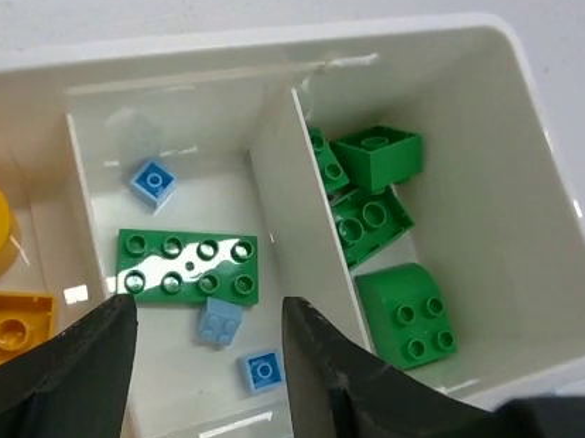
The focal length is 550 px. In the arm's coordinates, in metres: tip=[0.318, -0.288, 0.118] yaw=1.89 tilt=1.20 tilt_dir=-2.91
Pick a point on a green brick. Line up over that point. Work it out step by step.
Green brick: at (164, 267)
Going straight down, the gripper lands at: (169, 351)
Offset right in the picture ~ -0.005 m
Offset up in the picture ~ 0.034 m
Picture right, in the arm's axes = (cos(yaw), sin(yaw)) = (cos(1.89), sin(1.89)) = (-0.314, 0.949)
Picture up, in the arm's axes = (-sin(yaw), cos(yaw)) = (-0.949, -0.314)
Move = offset right * picture right + offset up * picture up = -0.005 * (-0.314, 0.949) + 0.034 * (-0.949, -0.314) = (-0.031, -0.015) m
Target = tip + move = (0.318, -0.288) + (-0.031, -0.015) = (0.287, -0.303) m
Distance to move = sqrt((-0.031)**2 + (-0.015)**2) = 0.034 m
Lined up to begin with (within 0.02 m)? 0.034 >= 0.02, so no
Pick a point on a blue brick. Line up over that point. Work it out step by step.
Blue brick: at (221, 317)
Going straight down, the gripper lands at: (169, 351)
Offset right in the picture ~ 0.020 m
Offset up in the picture ~ 0.013 m
Picture right, in the arm's axes = (cos(yaw), sin(yaw)) = (cos(1.89), sin(1.89)) = (-0.314, 0.949)
Picture up, in the arm's axes = (-sin(yaw), cos(yaw)) = (-0.949, -0.314)
Move = offset right * picture right + offset up * picture up = 0.020 * (-0.314, 0.949) + 0.013 * (-0.949, -0.314) = (-0.019, 0.015) m
Target = tip + move = (0.318, -0.288) + (-0.019, 0.015) = (0.299, -0.273) m
Distance to move = sqrt((-0.019)**2 + 0.015**2) = 0.024 m
Lined up to begin with (within 0.02 m)? 0.024 >= 0.02, so no
